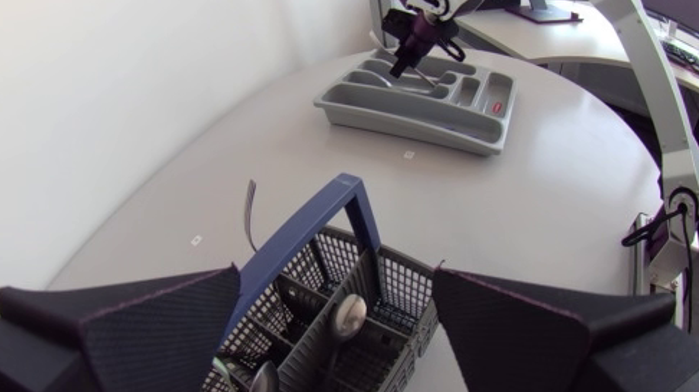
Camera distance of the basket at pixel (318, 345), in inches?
9.8 inches
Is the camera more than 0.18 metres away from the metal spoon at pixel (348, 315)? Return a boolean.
true
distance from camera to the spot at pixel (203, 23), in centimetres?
63.3 centimetres
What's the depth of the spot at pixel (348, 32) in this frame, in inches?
43.8 inches
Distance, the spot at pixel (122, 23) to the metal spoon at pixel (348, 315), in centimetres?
67.1 centimetres
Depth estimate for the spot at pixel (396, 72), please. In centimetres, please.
56.4 centimetres
